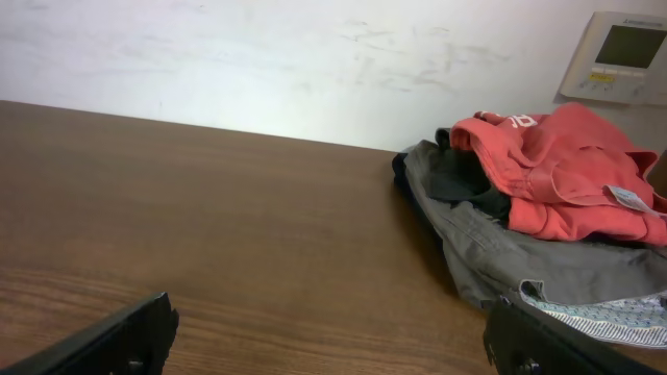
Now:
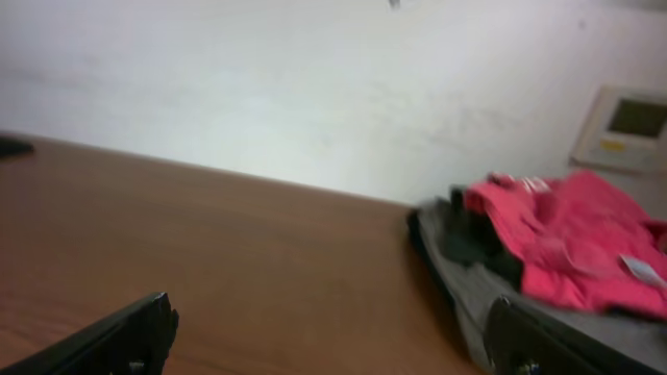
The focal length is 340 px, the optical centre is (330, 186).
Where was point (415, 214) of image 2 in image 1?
[400, 158]
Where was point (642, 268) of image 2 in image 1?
[628, 196]
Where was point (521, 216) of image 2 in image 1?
[508, 151]
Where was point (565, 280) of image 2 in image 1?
[551, 213]
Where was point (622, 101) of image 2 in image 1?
[614, 29]
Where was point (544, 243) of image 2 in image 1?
[531, 177]
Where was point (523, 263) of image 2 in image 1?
[510, 198]
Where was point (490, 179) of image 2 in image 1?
[476, 116]
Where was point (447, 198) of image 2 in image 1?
[434, 140]
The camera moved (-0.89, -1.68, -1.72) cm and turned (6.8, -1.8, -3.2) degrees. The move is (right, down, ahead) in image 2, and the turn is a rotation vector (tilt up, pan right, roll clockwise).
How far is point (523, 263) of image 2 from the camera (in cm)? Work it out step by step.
In image 1: (510, 198)
Lens distortion: small
Corrected for the turn = (510, 198) rotated by (-6.8, 1.8, 3.2) degrees = (524, 250)
Disparity in y = 250 - 263 = -13 px
Pixels from centre = 250 - 186 = 64 px
Depth = (focal length * move down - pixels from centre * move ahead) / disparity = (340 * (-1.68) - 64 * (-1.72)) / (-13) = (-571.2 - (-110.08)) / (-13) = -461.12 / (-13) = 35.5 cm
